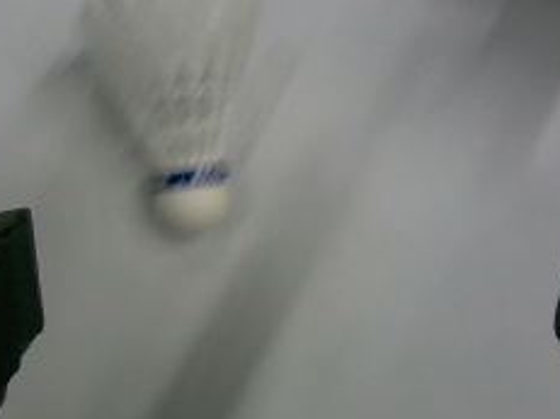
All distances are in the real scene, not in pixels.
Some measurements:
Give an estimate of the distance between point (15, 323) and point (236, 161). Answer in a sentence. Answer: The distance separating point (15, 323) and point (236, 161) is roughly 13.4 centimeters.
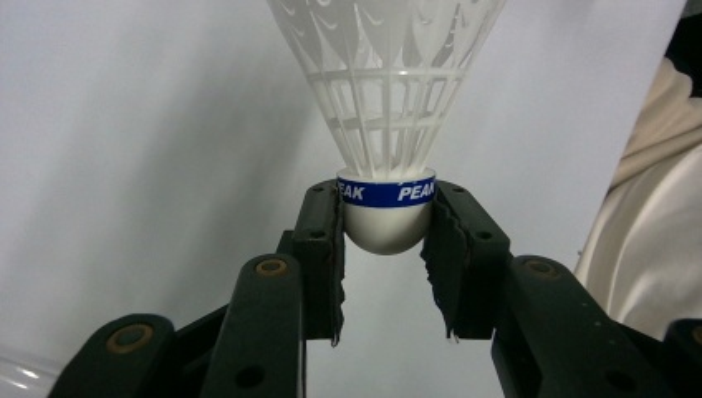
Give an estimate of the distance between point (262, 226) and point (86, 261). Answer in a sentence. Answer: The distance separating point (262, 226) and point (86, 261) is roughly 8.3 centimeters.
